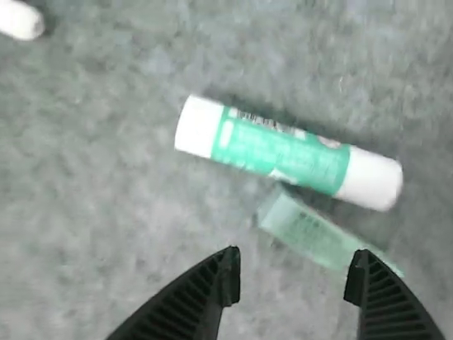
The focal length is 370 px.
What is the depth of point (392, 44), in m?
0.142
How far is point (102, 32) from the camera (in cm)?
13.3
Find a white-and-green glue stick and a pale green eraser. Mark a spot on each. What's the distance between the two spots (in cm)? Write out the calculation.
White-and-green glue stick: at (219, 132), depth ≈ 11.9 cm
Pale green eraser: at (285, 218), depth ≈ 13.4 cm
Offset in the image plane ≈ 3.6 cm
Depth offset = 13.4 - 11.9 = 1.5 cm
Distance = √(offset in the image plane² + depth offset²) = √(3.6² + 1.5²) = 3.9 cm
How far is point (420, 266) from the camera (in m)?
0.166
